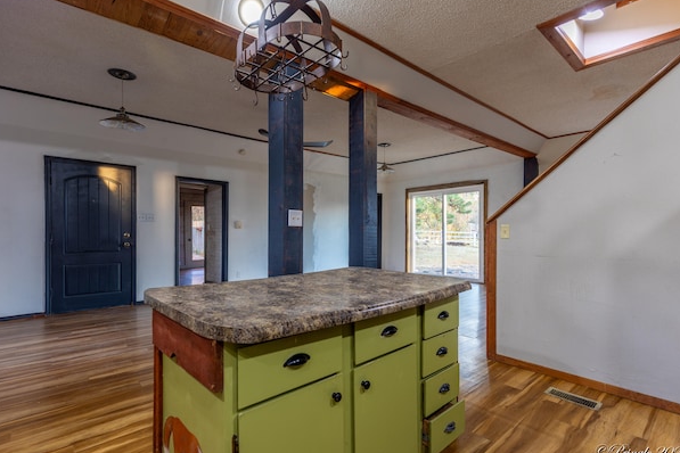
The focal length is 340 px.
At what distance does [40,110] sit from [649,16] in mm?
6263

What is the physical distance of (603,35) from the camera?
3137mm

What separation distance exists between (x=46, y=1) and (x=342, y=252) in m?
5.93

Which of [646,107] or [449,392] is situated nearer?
[449,392]

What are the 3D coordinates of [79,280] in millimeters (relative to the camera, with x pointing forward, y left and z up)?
(4347, 3309, -685)

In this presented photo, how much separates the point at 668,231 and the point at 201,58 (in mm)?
3716

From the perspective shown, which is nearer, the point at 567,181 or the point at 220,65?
the point at 567,181

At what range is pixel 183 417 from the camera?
47.9 inches

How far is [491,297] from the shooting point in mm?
2866

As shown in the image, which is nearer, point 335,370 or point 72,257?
point 335,370

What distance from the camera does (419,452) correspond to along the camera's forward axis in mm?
1524

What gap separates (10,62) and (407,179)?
659 centimetres

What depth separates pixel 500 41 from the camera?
279 centimetres

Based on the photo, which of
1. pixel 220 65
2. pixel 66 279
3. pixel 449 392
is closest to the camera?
pixel 449 392

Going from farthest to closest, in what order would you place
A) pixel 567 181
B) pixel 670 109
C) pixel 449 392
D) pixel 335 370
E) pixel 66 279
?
pixel 66 279
pixel 567 181
pixel 670 109
pixel 449 392
pixel 335 370

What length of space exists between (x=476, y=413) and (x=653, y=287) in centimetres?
133

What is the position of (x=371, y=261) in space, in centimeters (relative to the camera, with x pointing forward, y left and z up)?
(296, -28, -30)

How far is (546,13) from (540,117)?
2.70 m

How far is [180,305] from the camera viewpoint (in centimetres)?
117

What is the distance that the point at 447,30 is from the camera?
2.62 meters

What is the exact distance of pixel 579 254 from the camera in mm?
2408

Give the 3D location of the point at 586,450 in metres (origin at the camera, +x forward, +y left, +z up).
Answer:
(1.68, -1.21, -1.10)

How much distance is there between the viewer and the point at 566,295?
2463 millimetres
